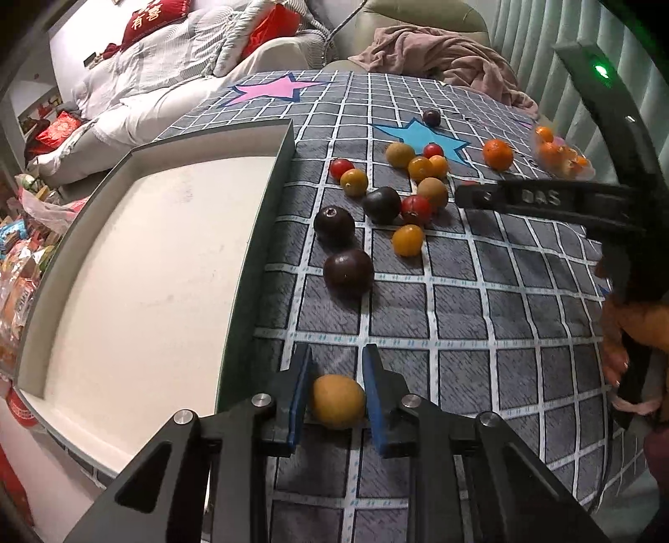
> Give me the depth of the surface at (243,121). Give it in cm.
28.6 centimetres
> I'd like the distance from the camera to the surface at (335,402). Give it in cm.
9.8 centimetres
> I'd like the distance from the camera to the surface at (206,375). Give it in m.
0.118 metres
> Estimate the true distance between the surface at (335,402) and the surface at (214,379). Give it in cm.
6.6 centimetres
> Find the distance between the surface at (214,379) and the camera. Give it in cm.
11.8 centimetres
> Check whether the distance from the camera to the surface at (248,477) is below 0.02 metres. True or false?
False
